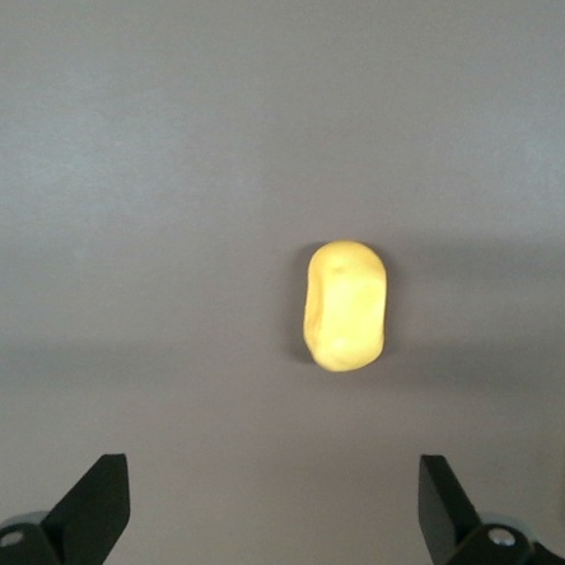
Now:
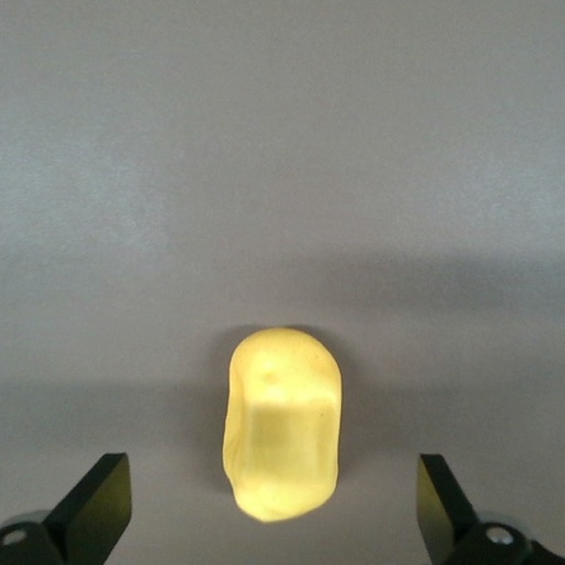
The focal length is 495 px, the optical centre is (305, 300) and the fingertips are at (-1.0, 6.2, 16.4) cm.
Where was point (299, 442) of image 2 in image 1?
[360, 313]
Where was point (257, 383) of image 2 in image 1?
[330, 274]
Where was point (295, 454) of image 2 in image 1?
[358, 321]
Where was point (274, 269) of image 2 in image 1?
[338, 201]
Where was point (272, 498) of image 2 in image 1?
[340, 350]
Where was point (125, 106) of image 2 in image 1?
[234, 87]
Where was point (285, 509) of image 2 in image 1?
[348, 359]
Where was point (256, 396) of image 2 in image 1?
[329, 282]
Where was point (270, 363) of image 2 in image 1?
[338, 261]
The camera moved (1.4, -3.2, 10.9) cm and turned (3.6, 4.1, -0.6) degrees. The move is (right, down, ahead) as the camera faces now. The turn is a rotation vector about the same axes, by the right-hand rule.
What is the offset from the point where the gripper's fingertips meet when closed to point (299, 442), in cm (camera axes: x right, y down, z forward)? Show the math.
In image 1: (360, 313)
Lens distortion: small
With the camera's turn undone = (360, 313) rotated by (-3.6, -4.1, 0.6) degrees = (324, 344)
Shift in y = 344 - 442 = -98 px
Pixels from centre = 344 - 300 = 44 px
Depth = (focal length · move down - pixels from centre · move ahead) / shift = (495 · (-3.2) - 44 · 10.9) / (-98) = (-1584 - 479.6) / (-98) = -2063.6 / (-98) = 21.1 cm
Right of the camera = (x - centre x) · depth / focal length = (299 - 305) · 21.1 / 495 = -0.3 cm
Down from the camera = (y - centre y) · depth / focal length = (442 - 300) · 21.1 / 495 = 6.1 cm
From the fingertips = (right, down, depth) - fingertips = (-0.3, 6.1, 21.1) - (-1.0, 6.2, 16.4) = (0.7, -0.1, 4.7) cm
Would the fingertips close on that exact spot? no
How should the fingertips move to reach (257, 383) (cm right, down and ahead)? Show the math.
In image 1: (330, 274)
Lens distortion: small
With the camera's turn undone = (330, 274) rotated by (-3.6, -4.1, 0.6) degrees = (295, 305)
Shift in y = 305 - 383 = -78 px
Pixels from centre = 305 - 300 = 5 px
Depth = (focal length · move down - pixels from centre · move ahead) / shift = (495 · (-3.2) - 5 · 10.9) / (-78) = (-1584 - 54.5) / (-78) = -1638.5 / (-78) = 21.0 cm
Right of the camera = (x - centre x) · depth / focal length = (257 - 305) · 21.0 / 495 = -2.0 cm
Down from the camera = (y - centre y) · depth / focal length = (383 - 300) · 21.0 / 495 = 3.5 cm
From the fingertips = (right, down, depth) - fingertips = (-2.0, 3.5, 21.0) - (-1.0, 6.2, 16.4) = (-1.0, -2.7, 4.6) cm
Would the fingertips close on that exact spot? no
